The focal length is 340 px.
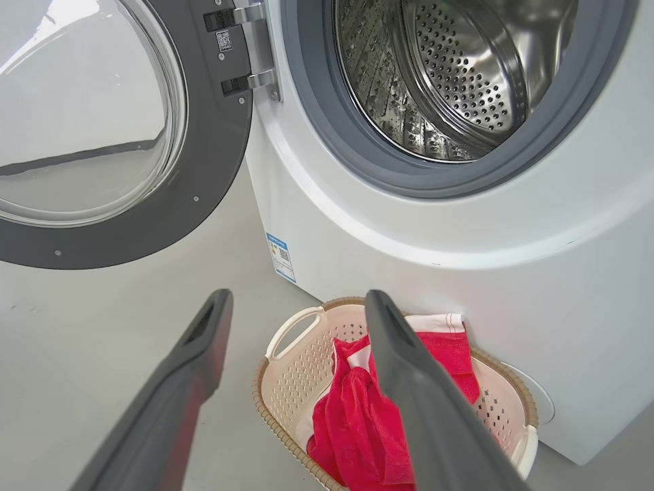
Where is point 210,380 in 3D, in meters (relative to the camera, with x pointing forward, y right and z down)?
(0.079, -0.029, 0.034)

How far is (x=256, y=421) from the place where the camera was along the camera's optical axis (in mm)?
520

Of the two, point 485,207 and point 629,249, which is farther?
point 485,207

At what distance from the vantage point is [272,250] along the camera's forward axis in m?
0.732

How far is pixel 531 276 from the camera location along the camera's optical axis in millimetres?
345

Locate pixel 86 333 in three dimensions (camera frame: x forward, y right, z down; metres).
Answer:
(0.701, -0.556, 0.206)

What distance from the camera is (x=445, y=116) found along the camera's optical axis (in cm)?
68.2

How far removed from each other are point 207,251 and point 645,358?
2.828 feet

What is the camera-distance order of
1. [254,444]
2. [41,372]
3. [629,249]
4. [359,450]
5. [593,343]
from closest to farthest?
[629,249] < [593,343] < [359,450] < [254,444] < [41,372]

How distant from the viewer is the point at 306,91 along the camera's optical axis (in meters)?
0.450

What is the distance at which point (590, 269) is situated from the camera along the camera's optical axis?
0.304 m

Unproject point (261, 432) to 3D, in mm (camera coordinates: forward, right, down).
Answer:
(505, -102, 291)

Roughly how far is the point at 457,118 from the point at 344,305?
43.9 cm

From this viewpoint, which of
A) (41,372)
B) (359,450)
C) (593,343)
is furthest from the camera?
(41,372)

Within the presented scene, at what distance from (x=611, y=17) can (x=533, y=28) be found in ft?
1.226

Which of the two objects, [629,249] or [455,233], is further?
[455,233]

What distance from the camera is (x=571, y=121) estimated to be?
27.8 cm

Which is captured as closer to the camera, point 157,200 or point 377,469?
point 377,469

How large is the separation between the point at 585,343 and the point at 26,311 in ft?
3.744

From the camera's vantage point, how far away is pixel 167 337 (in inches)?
26.47

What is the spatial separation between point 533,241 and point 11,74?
1.859ft

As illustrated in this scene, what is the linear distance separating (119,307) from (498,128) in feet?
2.973

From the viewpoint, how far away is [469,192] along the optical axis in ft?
1.208
